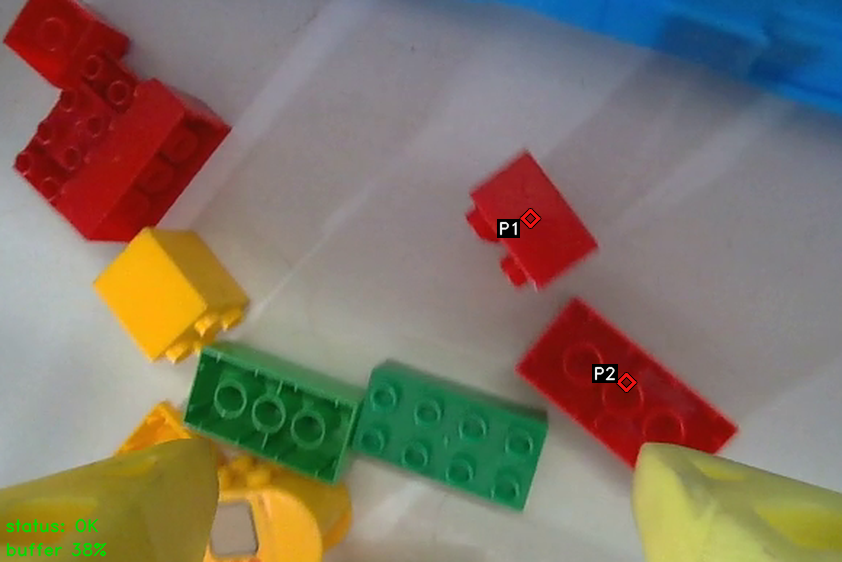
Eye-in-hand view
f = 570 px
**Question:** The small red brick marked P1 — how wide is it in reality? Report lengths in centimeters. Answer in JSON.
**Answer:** {"result_cm": 2.0}

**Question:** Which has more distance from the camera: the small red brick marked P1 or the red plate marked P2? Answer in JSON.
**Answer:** {"result": "red plate"}

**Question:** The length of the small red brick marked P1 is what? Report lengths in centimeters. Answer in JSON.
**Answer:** {"result_cm": 3.1}

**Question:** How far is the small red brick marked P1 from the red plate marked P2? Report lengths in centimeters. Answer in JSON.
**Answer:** {"result_cm": 7.3}

